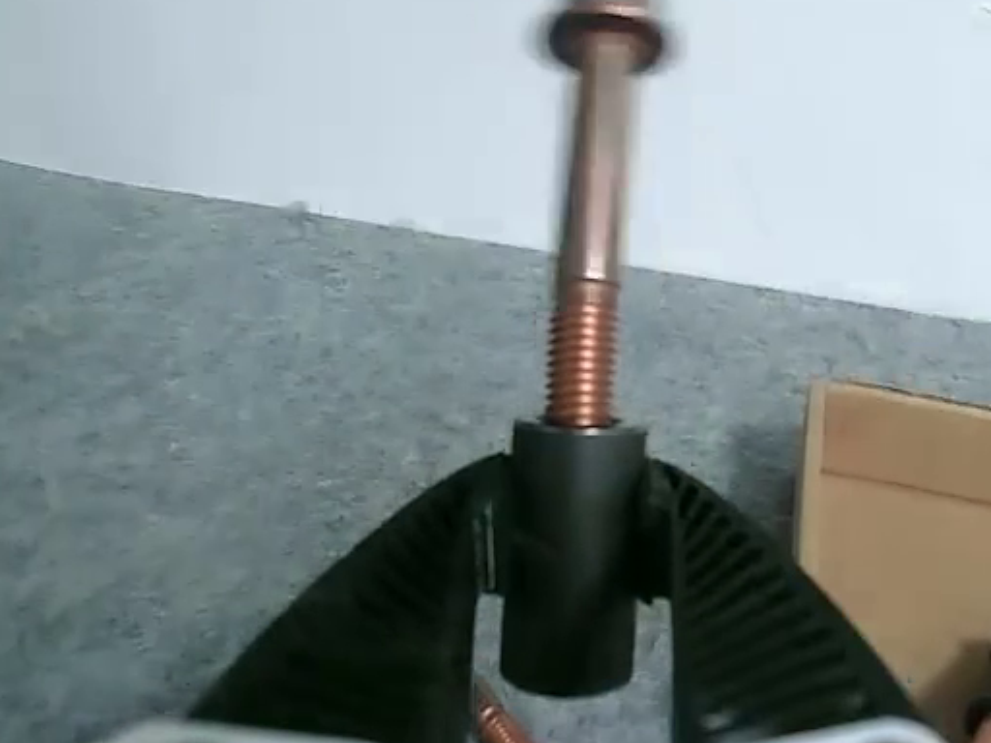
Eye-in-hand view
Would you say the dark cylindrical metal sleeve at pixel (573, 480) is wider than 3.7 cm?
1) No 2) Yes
1

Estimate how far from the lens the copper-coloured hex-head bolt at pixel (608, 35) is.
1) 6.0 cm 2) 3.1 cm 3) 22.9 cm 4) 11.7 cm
4

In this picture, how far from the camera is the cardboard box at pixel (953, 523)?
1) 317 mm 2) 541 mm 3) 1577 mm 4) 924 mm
1

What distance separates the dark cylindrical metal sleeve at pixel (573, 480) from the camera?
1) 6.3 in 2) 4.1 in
2

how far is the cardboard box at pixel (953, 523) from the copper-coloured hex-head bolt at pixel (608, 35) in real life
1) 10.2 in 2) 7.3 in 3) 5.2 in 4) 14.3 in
1

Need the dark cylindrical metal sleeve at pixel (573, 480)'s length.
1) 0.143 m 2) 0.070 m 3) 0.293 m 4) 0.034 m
4

